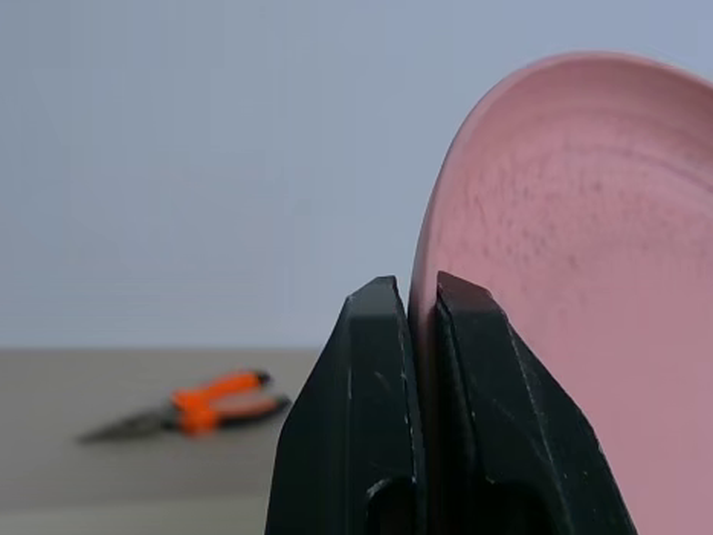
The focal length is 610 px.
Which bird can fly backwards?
The hummingbird
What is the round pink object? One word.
Plate
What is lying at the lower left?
A pair of pliers
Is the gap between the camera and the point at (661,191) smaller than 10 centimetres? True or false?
False.
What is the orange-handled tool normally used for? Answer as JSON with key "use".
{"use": "gripping, bending and cutting wire"}
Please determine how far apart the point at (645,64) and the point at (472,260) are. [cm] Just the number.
8.6
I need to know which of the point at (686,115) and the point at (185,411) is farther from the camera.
point at (185,411)
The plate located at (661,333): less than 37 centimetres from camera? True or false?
True.
